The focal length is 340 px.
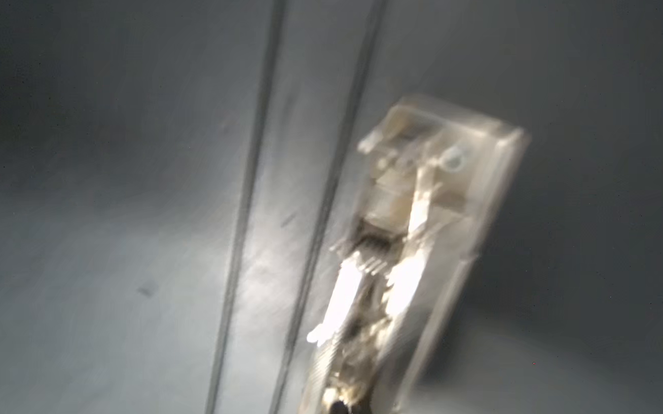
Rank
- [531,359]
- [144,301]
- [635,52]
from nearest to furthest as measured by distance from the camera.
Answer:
[635,52] → [531,359] → [144,301]

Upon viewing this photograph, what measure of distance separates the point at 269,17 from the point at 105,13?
38mm

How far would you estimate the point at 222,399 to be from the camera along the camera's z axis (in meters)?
0.108

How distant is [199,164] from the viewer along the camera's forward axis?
8.7 centimetres

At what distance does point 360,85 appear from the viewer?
0.074 m

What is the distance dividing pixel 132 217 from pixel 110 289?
2.5 centimetres

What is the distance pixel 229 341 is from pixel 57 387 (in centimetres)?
7.2

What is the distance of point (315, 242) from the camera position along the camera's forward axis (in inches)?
3.39

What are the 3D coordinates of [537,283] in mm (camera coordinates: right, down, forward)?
(49, 17, 77)

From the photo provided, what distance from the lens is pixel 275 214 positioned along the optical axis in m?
0.086

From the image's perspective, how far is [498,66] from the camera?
0.221ft

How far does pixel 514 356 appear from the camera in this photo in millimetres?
83

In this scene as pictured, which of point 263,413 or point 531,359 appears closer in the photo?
point 531,359

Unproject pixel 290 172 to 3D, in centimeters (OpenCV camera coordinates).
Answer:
(-0.9, -0.7, 8.3)

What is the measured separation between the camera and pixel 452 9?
67mm

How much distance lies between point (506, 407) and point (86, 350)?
0.425 feet

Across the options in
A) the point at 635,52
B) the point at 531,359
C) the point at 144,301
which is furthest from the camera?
the point at 144,301

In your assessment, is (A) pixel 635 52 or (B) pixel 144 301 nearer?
(A) pixel 635 52

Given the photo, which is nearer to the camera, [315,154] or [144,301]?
[315,154]

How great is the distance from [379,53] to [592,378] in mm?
90

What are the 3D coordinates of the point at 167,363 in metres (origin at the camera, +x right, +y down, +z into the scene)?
(-0.051, 0.046, 0.108)

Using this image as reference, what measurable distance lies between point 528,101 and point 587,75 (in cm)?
1.1

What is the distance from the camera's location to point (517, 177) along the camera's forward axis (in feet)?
0.236
